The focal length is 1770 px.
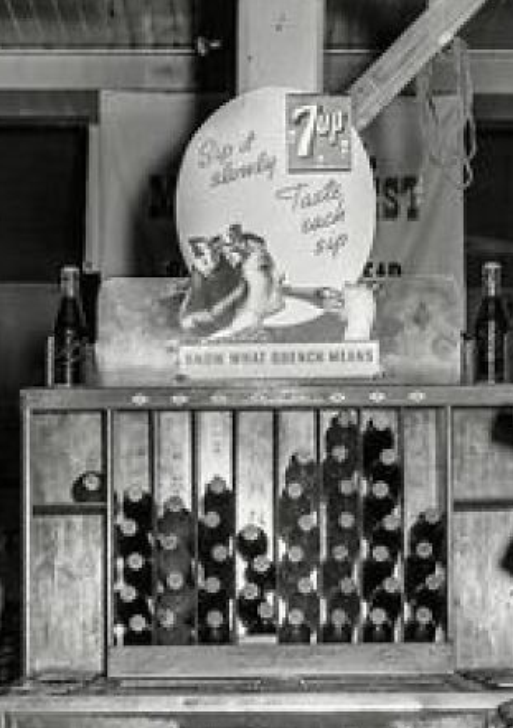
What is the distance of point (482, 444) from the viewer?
408 cm

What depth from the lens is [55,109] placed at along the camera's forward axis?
771cm

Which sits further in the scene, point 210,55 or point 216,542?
point 210,55

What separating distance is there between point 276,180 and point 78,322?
48.2 inches

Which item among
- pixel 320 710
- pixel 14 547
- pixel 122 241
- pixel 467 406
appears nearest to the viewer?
pixel 320 710

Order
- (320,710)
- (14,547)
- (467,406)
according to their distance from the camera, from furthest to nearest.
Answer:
(14,547), (467,406), (320,710)

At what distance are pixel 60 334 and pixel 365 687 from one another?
6.19 ft

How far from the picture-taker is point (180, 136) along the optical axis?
7.42 metres

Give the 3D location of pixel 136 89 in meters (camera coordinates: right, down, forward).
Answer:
(-0.49, -1.13, 7.52)

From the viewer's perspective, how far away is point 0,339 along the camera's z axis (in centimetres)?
1254

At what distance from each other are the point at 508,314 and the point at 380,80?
998mm

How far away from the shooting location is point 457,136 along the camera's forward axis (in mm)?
5434

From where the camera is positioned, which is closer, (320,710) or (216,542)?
(320,710)

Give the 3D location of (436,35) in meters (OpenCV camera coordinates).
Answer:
(0.47, -0.85, 4.68)

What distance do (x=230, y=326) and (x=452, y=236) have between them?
321cm

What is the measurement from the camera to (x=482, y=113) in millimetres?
7465

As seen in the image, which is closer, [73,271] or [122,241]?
[73,271]

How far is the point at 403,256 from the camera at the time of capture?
6839 millimetres

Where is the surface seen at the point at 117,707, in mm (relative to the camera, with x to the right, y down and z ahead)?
(-250, 616, 3172)

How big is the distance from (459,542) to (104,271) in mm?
3422

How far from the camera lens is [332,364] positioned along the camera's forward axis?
381 centimetres

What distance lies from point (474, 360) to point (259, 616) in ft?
4.15

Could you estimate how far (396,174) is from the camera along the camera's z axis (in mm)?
6944
